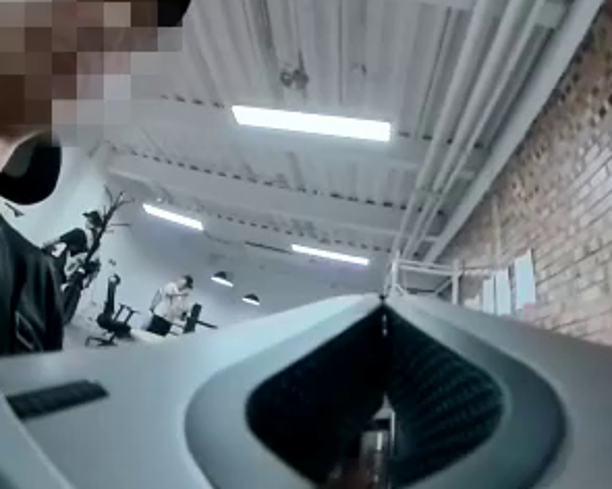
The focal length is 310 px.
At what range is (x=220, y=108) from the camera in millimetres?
3156

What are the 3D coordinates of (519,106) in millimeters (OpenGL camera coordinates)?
(1444, 861, -1649)

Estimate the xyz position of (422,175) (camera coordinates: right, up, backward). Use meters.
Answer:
(1.003, 0.572, -2.562)

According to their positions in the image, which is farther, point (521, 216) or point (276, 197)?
point (276, 197)

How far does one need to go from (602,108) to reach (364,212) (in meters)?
3.392

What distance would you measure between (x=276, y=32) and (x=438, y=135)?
1485 millimetres

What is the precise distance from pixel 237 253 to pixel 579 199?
540.5cm

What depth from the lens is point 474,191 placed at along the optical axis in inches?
100.33

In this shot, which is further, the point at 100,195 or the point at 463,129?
the point at 100,195

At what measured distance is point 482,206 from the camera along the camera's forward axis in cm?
232.2

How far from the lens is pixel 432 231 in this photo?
12.653ft

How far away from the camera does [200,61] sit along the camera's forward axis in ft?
8.382

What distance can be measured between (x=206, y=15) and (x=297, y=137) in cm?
138.3

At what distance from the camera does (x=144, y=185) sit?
5.574 m

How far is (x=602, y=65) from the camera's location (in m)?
0.759

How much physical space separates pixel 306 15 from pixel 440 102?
4.264 ft

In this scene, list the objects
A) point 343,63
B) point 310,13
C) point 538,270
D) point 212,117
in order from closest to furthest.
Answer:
point 538,270 < point 310,13 < point 343,63 < point 212,117

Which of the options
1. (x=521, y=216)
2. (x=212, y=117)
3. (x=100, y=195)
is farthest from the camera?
(x=100, y=195)

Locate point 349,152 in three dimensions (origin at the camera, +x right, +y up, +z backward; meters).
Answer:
(0.390, 0.843, -2.816)

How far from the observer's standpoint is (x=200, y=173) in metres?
4.662

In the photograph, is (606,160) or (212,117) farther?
(212,117)

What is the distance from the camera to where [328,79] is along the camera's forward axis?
2320mm

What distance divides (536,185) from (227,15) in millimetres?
2481
